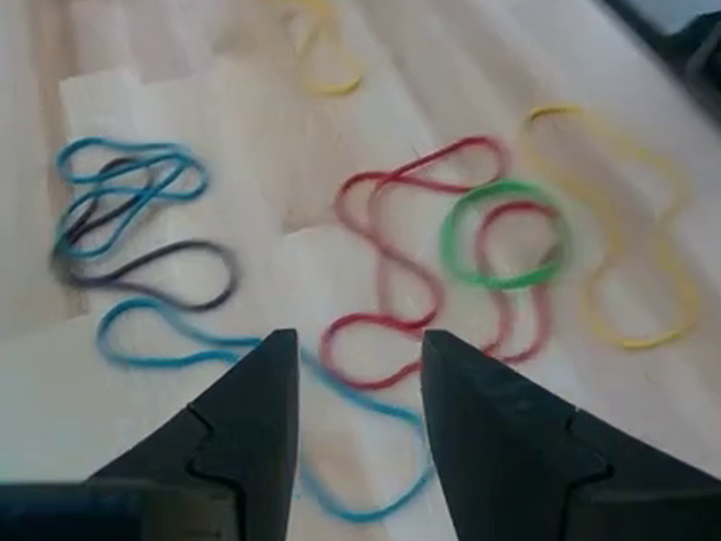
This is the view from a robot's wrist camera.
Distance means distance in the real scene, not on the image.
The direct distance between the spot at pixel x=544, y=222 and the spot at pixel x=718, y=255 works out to 7 cm.
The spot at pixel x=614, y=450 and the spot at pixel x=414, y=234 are 22 cm apart.
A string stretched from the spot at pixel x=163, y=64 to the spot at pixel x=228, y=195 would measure 11 cm.
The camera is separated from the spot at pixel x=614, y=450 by 7 cm.
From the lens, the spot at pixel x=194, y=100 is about 32 cm away.
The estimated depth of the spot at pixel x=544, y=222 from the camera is 29 cm.
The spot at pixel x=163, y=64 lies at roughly 34 cm from the camera.
